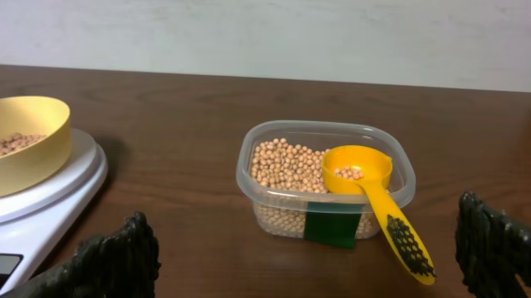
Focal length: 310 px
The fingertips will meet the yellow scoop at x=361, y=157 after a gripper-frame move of 0.065 m right, 0.084 m down and 0.195 m forward.
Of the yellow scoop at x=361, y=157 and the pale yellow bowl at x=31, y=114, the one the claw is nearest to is the yellow scoop.
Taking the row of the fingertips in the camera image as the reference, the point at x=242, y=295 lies below it.
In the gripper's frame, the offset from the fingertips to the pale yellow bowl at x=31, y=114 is 0.282 m left, 0.049 m down and 0.222 m forward.
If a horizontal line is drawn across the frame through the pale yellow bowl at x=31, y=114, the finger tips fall below it.
